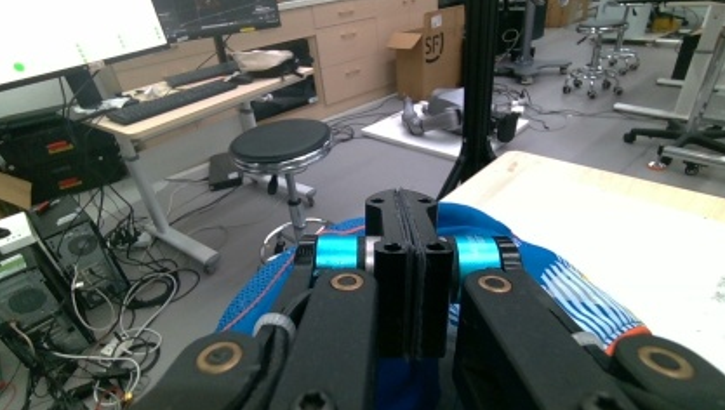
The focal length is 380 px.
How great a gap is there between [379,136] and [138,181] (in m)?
1.43

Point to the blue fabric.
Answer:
(548,275)

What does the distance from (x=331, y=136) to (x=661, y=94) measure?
2.75 meters

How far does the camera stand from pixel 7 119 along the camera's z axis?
197.5 cm

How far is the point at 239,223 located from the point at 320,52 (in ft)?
4.99

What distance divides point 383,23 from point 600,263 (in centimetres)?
290.5

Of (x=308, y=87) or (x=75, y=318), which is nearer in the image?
(x=75, y=318)

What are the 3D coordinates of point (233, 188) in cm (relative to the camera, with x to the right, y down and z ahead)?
(-71.3, -9.1, 208.9)

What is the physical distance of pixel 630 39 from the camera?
4000 mm

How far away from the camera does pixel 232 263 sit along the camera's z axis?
153.6 cm

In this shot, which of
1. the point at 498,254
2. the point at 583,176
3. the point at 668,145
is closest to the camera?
the point at 498,254

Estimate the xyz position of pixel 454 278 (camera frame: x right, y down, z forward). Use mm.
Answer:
(21, 17, 87)

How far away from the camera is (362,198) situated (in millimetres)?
1859

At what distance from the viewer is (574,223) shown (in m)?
0.54

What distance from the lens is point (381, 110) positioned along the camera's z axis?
2.95m

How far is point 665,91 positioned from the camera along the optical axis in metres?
2.70

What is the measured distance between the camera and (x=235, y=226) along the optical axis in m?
1.76

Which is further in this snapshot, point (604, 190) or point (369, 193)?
point (369, 193)
